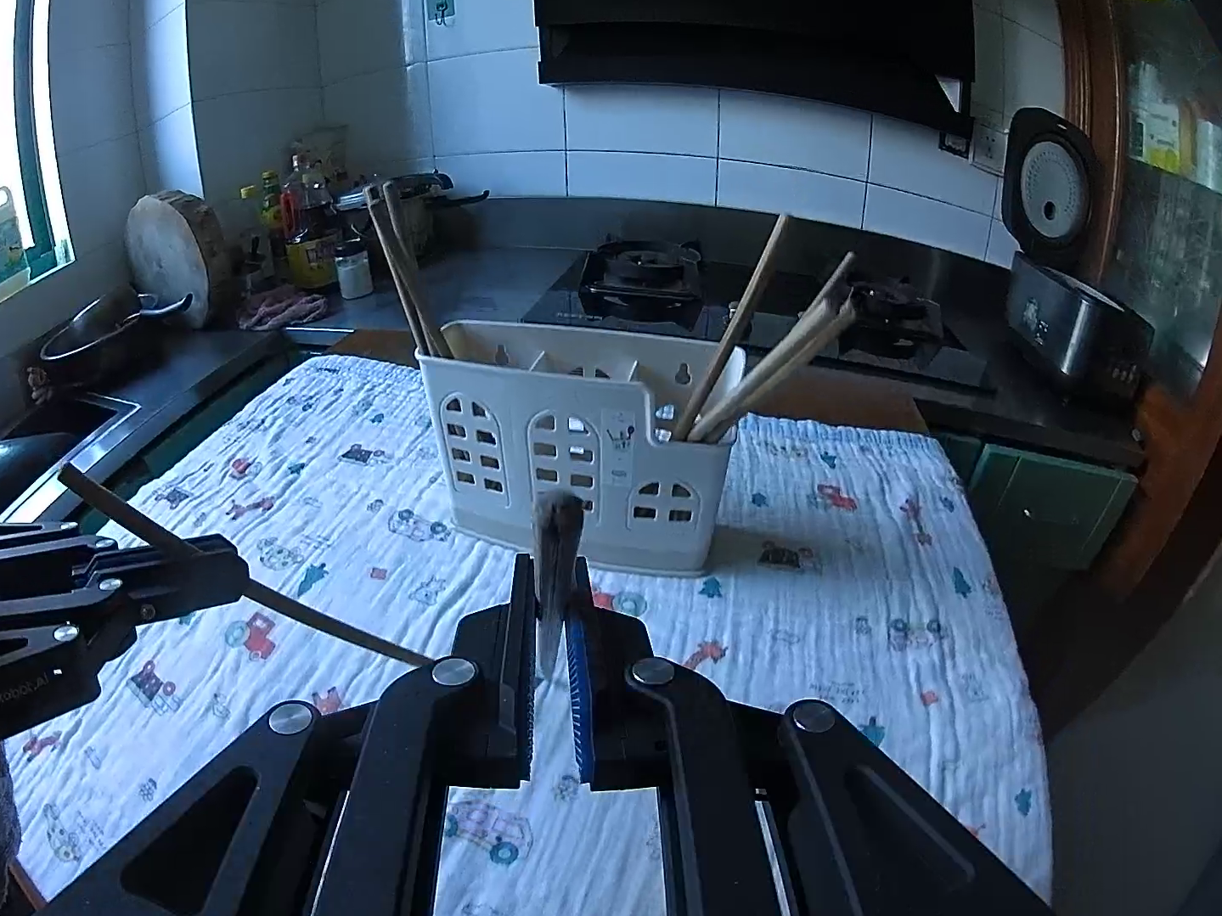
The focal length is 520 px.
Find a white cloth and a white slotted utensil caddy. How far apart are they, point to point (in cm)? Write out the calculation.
White cloth: at (848, 585), depth ≈ 31.4 cm
White slotted utensil caddy: at (532, 409), depth ≈ 29.5 cm
Gap in the image plane ≈ 25.2 cm
Depth gap = 31.4 - 29.5 = 1.9 cm
Distance = sqrt(gap in the image plane^2 + depth gap^2) = sqrt(25.2^2 + 1.9^2) = 25.3 cm
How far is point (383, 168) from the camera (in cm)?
115.7
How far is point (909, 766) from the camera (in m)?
0.194
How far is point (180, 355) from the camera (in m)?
0.780
